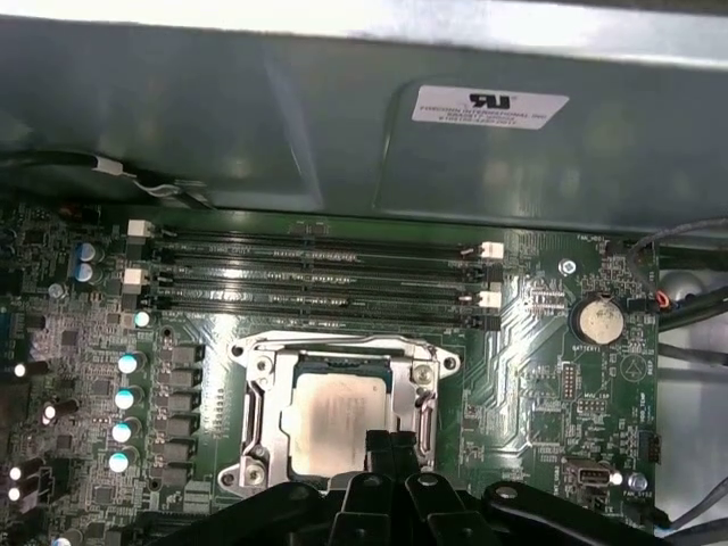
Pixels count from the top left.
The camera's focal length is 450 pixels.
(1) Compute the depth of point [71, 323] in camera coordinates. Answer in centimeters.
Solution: about 19.9cm
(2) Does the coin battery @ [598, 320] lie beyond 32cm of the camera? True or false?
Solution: false
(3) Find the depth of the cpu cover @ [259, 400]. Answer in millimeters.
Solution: about 194mm
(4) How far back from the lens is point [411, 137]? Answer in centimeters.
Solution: about 11.5cm
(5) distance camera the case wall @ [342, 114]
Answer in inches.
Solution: about 4.1in
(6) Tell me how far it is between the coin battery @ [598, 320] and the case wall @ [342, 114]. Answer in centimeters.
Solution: about 15.5cm
